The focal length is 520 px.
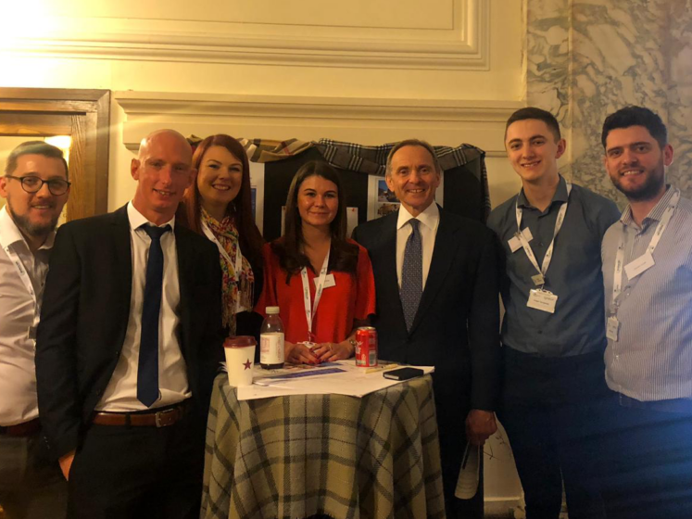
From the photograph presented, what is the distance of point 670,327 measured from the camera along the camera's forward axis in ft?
5.92

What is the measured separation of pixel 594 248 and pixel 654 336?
0.44 m

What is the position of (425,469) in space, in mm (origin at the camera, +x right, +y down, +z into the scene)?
(270, 710, 1731)

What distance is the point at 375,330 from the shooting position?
1.97 m

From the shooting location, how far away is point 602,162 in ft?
9.73

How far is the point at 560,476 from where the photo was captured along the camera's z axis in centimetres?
213

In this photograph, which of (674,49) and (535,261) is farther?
(674,49)

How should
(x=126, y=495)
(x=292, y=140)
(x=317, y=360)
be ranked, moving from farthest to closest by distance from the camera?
(x=292, y=140) > (x=317, y=360) > (x=126, y=495)

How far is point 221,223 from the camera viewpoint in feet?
7.30

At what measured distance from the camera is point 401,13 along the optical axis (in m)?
3.14

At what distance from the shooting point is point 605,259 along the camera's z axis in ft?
6.76

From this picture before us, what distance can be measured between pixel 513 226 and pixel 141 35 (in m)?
2.37

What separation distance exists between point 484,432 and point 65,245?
5.52 ft

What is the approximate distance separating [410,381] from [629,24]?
267 cm

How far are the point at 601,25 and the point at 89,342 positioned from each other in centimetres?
316

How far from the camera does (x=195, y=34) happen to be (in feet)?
10.0

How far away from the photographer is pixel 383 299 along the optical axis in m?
2.11

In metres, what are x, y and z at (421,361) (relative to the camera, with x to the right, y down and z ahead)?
(0.30, 0.40, 2.01)

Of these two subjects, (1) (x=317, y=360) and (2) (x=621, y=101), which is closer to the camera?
(1) (x=317, y=360)

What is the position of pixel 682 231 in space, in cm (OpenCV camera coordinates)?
(121, -10, 184)

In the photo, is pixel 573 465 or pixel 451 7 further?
pixel 451 7

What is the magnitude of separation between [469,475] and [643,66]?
255 cm

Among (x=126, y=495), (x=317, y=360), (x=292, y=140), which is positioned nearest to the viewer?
(x=126, y=495)
